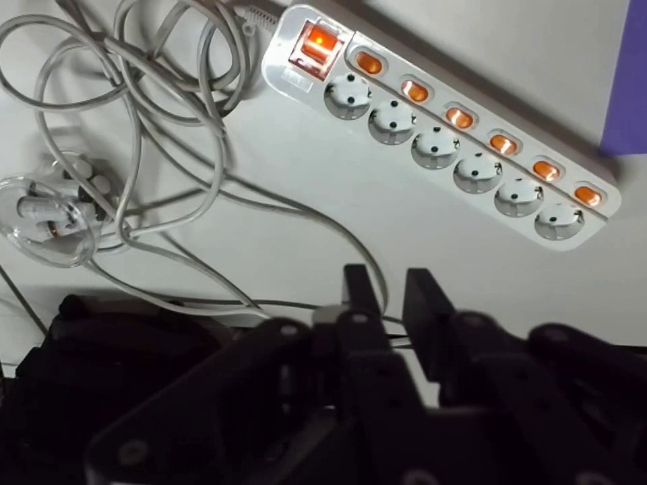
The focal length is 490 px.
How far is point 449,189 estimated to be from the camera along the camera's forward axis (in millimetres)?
439

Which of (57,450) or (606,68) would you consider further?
(57,450)

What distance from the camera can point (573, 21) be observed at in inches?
14.71

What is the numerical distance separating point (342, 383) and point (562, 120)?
1.284 ft

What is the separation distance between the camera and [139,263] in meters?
0.623

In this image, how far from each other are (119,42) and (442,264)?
376 mm

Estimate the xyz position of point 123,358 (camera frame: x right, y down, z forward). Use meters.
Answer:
(-0.264, 0.154, 0.641)

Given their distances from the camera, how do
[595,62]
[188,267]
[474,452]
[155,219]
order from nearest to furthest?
[474,452]
[595,62]
[155,219]
[188,267]

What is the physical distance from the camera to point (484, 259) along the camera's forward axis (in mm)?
520

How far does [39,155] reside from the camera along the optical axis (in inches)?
21.62

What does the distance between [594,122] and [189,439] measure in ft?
1.419

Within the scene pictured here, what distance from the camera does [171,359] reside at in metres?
0.632

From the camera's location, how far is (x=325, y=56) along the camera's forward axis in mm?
383

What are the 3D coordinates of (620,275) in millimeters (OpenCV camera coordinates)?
(292, 33, 503)

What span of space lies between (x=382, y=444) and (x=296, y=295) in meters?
0.531

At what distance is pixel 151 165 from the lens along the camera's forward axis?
518mm

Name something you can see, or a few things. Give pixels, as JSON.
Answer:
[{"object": "clear cup", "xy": [44, 219]}]

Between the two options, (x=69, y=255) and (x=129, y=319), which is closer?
(x=69, y=255)
